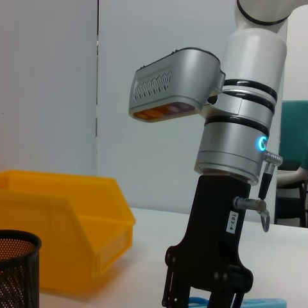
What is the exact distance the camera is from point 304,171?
5.045ft

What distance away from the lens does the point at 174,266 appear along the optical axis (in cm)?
35.5

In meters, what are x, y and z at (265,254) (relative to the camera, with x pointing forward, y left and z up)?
(0.626, -0.174, -0.158)

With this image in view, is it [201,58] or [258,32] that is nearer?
[201,58]

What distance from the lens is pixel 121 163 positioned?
897mm

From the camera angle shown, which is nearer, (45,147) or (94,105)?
(45,147)

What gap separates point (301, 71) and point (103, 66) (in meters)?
1.799

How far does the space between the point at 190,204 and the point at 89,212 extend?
1.116 feet

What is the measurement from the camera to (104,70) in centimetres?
88.5

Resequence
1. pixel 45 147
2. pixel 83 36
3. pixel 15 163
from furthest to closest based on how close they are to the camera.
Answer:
pixel 83 36
pixel 45 147
pixel 15 163

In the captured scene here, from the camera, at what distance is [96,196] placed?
0.567 m

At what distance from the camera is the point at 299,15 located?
236.0cm

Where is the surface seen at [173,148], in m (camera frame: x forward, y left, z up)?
(0.859, -0.043, 0.011)

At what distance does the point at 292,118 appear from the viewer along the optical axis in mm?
1797

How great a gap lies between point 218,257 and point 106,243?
17.5 cm

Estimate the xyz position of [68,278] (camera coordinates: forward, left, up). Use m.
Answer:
(0.452, 0.100, -0.145)

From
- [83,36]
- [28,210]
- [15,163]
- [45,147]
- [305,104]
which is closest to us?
[28,210]

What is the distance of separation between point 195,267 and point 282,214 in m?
2.243

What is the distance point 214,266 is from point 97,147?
0.613 m

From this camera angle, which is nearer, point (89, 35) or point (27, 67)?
point (27, 67)

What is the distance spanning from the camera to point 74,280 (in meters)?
0.450

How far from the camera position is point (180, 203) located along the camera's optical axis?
0.866m
